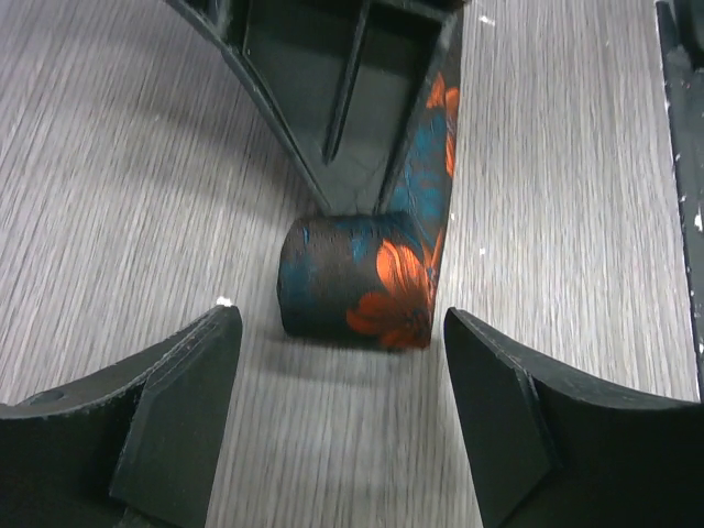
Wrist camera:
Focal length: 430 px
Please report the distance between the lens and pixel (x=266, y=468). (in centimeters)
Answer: 14 cm.
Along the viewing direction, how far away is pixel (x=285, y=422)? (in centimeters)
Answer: 15 cm.
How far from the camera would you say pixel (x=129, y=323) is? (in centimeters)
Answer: 15 cm.
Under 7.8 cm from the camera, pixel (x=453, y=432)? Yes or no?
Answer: No.
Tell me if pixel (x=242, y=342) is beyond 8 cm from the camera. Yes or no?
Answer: Yes.
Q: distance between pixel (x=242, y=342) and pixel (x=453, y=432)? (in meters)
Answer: 0.08 m.
